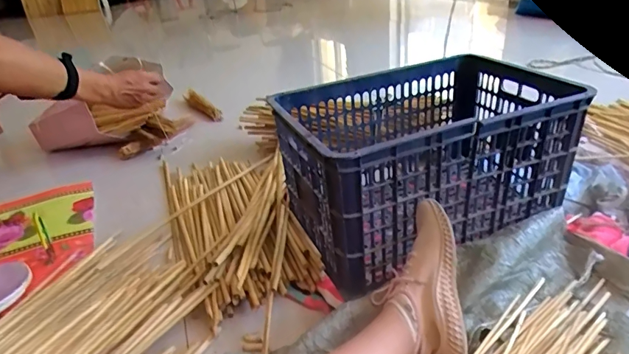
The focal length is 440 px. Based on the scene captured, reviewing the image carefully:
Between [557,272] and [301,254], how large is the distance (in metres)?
0.441

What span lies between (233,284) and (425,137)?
39.0cm

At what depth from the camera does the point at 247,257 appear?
77.8 cm

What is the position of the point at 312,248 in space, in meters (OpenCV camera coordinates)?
(-0.003, 0.135, 0.833)

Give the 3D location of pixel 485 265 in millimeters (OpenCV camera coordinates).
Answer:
(281, 144, 720)

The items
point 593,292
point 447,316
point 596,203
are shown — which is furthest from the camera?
point 596,203

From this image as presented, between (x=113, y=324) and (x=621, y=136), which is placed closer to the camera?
(x=113, y=324)

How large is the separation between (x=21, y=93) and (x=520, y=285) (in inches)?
33.75

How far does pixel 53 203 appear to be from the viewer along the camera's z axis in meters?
1.127

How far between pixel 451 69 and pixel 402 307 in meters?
0.587

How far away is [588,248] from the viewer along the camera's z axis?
0.738 metres

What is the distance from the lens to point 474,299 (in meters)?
0.695

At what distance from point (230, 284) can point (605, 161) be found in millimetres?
942

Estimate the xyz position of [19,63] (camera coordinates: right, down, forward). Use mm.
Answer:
(-457, -175, 680)

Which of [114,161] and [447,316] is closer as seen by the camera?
[447,316]

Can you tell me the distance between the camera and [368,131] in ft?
3.276

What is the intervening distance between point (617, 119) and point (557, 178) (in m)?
0.625

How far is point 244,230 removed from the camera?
0.853m

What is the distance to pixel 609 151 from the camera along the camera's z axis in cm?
112.1

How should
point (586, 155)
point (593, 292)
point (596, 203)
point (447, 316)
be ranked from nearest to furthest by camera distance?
1. point (447, 316)
2. point (593, 292)
3. point (596, 203)
4. point (586, 155)

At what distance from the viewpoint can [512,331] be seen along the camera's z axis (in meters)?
0.639

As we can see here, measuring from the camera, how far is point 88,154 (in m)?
1.497

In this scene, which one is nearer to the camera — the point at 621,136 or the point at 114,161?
the point at 621,136
